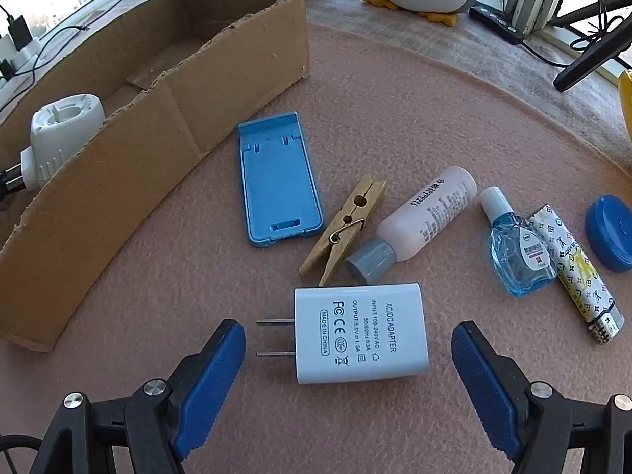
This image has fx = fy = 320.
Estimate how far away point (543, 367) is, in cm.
11.8
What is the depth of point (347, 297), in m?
0.111
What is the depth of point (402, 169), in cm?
16.4
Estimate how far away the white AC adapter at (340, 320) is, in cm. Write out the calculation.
Real span ≈ 3.4 cm
Opposite edges: (339, 287), (343, 382)
Span in the image = √((343 − 339)² + (382 − 287)²) = 95 px
Depth = focal length × real span / span in the image = 320 × 3.4 / 95 = 11.5 cm
